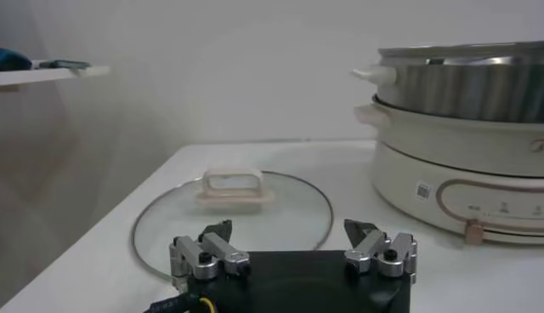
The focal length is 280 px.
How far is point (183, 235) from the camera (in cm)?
37.4
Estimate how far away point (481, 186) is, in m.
0.300
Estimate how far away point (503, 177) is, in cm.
28.9
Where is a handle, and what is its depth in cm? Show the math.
Pixel: (378, 74)
Edges: (355, 75), (396, 75)
Apparent size = 396 - 355 = 41 px
Physical size ≈ 5.3 cm
Distance from the camera = focal length · physical size / apparent size = 280 · 5.3 / 41 = 36.2 cm
